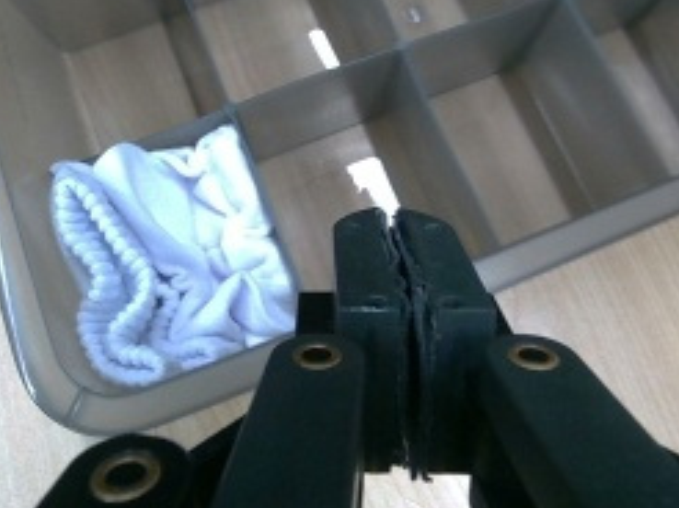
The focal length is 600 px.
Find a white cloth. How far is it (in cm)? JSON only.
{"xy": [166, 255], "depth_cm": 17.9}
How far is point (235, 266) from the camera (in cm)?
18.7
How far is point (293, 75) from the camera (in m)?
0.250
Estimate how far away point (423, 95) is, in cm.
19.9
